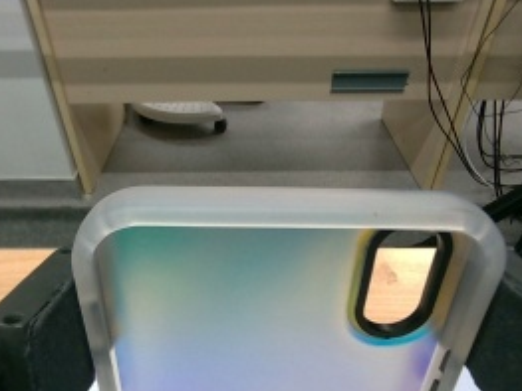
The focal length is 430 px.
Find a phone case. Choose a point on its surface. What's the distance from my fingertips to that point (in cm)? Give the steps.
Where the fingertips would meet: at (271, 258), depth ≈ 11.2 cm
Phone case: at (251, 384), depth ≈ 8.6 cm
Forward = object depth − fingertip depth = 8.6 − 11.2 = -2.6 cm
Right of the fingertips ≈ -0.6 cm
Down from the fingertips ≈ 2.4 cm
Straight-line distance = √(forward² + right² + down²) = √((-2.6)² + (-0.6)² + 2.4²) = 3.6 cm
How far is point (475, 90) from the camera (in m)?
1.233
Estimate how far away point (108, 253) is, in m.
0.067
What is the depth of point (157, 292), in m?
0.073
